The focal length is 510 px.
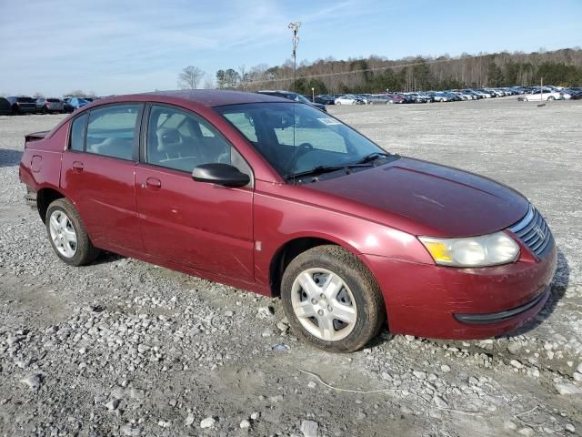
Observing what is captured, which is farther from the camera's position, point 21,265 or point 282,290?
point 21,265

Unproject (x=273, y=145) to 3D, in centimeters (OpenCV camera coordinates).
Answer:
(-13, -53, 367)

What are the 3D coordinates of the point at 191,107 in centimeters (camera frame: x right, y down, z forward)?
(-75, -84, 385)

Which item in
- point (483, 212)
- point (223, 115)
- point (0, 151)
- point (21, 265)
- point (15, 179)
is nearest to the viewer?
point (483, 212)

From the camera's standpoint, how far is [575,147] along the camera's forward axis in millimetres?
12945

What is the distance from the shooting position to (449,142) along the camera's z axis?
14930 millimetres

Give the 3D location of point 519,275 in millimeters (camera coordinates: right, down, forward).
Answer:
(1307, 325, 2904)

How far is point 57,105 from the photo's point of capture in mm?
42344

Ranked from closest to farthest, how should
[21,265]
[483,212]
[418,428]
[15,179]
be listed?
[418,428] < [483,212] < [21,265] < [15,179]

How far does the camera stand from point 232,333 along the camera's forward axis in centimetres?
352

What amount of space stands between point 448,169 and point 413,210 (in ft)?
3.99

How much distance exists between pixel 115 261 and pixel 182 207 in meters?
1.63

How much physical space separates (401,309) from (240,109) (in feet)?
6.53

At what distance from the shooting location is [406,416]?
2.61m

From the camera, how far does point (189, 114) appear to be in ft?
12.6

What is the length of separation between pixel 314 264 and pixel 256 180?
69cm

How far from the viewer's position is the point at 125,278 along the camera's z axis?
4539 mm

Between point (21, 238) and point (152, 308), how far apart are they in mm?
2713

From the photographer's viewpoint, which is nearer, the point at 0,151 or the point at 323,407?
the point at 323,407

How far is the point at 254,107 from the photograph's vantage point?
407 centimetres

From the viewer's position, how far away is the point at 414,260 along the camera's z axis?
2.84 metres

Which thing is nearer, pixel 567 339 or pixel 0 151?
pixel 567 339

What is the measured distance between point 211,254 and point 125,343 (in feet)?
2.72
